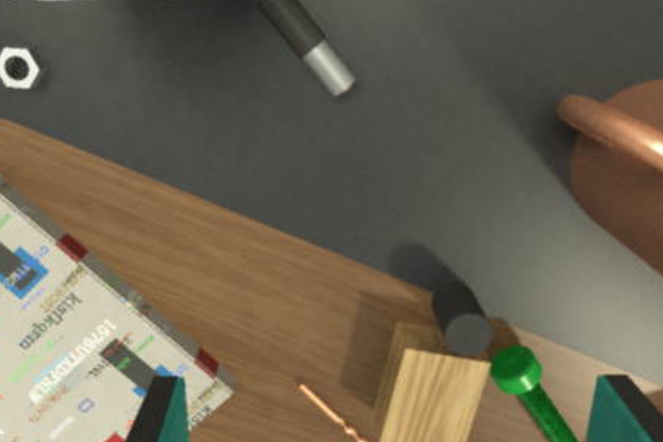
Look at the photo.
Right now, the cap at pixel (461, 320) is 0.106 metres from the gripper tips.
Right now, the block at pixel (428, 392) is 0.125 metres from the gripper tips.
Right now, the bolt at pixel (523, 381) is 0.141 metres from the gripper tips.
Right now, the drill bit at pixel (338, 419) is 0.155 metres from the gripper tips.
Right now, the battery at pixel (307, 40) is 0.139 metres from the gripper tips.
